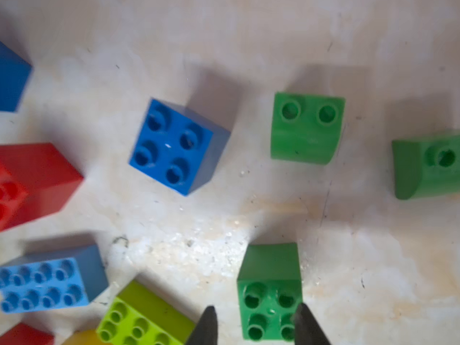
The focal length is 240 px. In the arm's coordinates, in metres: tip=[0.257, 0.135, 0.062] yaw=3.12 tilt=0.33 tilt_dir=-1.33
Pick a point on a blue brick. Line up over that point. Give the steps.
Blue brick: at (180, 144)
Going straight down, the gripper lands at: (256, 295)
Error right in the picture ≈ -0.034 m
Error up in the picture ≈ 0.064 m
Picture right, in the arm's axes = (cos(yaw), sin(yaw)) = (cos(3.12), sin(3.12)) = (-1.000, 0.022)
Picture up, in the arm's axes = (-sin(yaw), cos(yaw)) = (-0.022, -1.000)
Move = error right * picture right + error up * picture up = -0.034 * (-1.000, 0.022) + 0.064 * (-0.022, -1.000) = (0.033, -0.065) m
Goal = tip + move = (0.257, 0.135) + (0.033, -0.065) = (0.290, 0.070) m
Distance to move = sqrt(0.033^2 + (-0.065)^2) = 0.073 m
Lined up to begin with (within 0.02 m)? 0.073 >= 0.02, so no
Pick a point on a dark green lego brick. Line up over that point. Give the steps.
Dark green lego brick: at (449, 162)
Going straight down, the gripper lands at: (256, 295)
Error right in the picture ≈ 0.083 m
Error up in the picture ≈ 0.059 m
Picture right, in the arm's axes = (cos(yaw), sin(yaw)) = (cos(3.12), sin(3.12)) = (-1.000, 0.022)
Picture up, in the arm's axes = (-sin(yaw), cos(yaw)) = (-0.022, -1.000)
Move = error right * picture right + error up * picture up = 0.083 * (-1.000, 0.022) + 0.059 * (-0.022, -1.000) = (-0.084, -0.057) m
Goal = tip + move = (0.257, 0.135) + (-0.084, -0.057) = (0.173, 0.078) m
Distance to move = sqrt((-0.084)^2 + (-0.057)^2) = 0.102 m
Lined up to begin with (within 0.02 m)? 0.102 >= 0.02, so no
